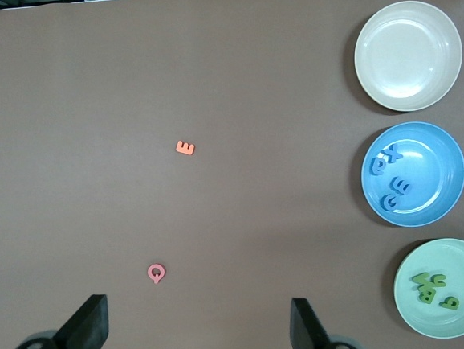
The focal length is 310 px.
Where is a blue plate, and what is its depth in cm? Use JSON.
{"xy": [413, 171], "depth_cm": 60.0}
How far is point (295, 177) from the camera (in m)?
0.607
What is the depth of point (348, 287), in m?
0.621
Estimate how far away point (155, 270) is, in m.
0.615
